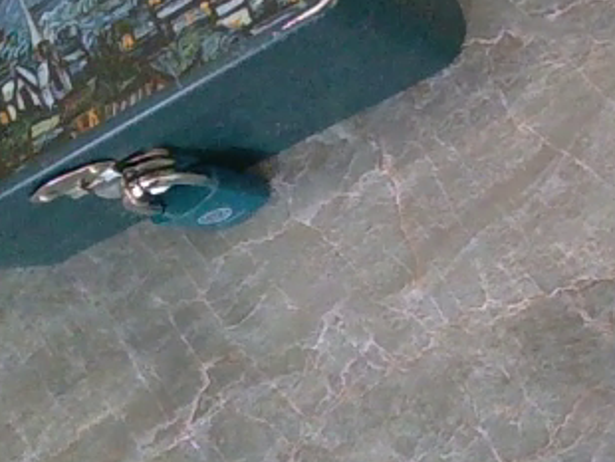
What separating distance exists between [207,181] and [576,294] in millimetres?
102

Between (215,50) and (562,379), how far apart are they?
11.9 centimetres

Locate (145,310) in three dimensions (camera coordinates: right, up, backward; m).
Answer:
(-0.051, -0.026, -0.260)

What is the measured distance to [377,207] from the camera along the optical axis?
220mm

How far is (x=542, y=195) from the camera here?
19.7cm

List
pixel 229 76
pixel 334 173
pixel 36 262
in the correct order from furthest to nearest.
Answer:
pixel 36 262, pixel 334 173, pixel 229 76

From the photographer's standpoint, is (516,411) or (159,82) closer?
(159,82)

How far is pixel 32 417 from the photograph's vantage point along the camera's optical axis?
28.5cm

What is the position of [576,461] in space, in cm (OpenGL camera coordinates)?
(7.0, -6.1, -19.5)

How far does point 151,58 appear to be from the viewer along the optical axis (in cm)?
16.2

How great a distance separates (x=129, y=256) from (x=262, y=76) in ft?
0.376

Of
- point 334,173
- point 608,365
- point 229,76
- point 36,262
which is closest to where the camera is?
point 229,76

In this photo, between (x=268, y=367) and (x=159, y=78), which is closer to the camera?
(x=159, y=78)

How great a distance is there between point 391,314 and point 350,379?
0.024 m

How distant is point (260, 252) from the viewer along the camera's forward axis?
9.40 inches

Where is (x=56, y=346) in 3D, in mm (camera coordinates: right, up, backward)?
(-84, -39, -278)

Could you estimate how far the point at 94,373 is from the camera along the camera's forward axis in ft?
0.890

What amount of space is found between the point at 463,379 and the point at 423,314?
0.021 meters

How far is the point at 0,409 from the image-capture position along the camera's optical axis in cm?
29.2

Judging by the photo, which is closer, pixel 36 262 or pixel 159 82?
pixel 159 82

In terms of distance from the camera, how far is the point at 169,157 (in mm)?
201

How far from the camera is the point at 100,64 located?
0.168m

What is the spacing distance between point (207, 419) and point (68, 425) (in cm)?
5.6
